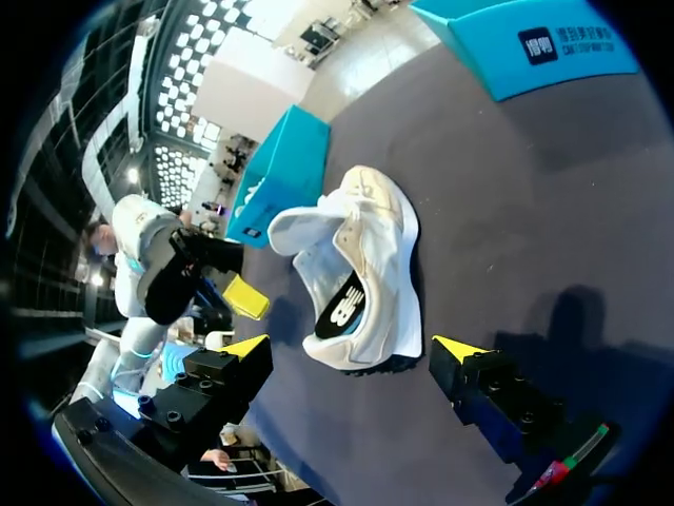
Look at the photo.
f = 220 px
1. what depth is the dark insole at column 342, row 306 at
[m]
around 0.230 m
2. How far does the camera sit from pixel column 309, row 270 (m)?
around 0.256 m
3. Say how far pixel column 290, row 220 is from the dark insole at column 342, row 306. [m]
around 0.103 m
